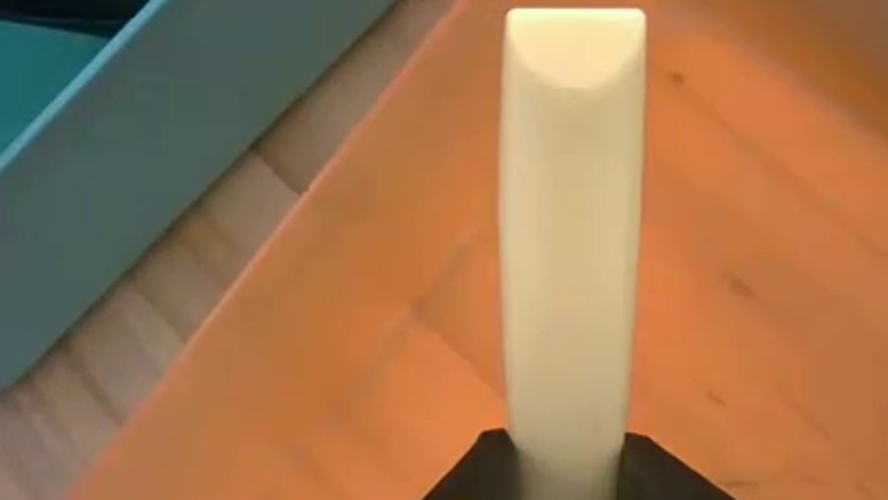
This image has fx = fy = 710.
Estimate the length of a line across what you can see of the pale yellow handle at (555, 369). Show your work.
Real span ≈ 1.7 cm
Endpoints: (506, 369), (628, 369)
Span in the image = 628 - 506 = 122 px
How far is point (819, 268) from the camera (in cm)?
17.9
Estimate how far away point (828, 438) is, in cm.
17.6
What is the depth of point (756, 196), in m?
0.183
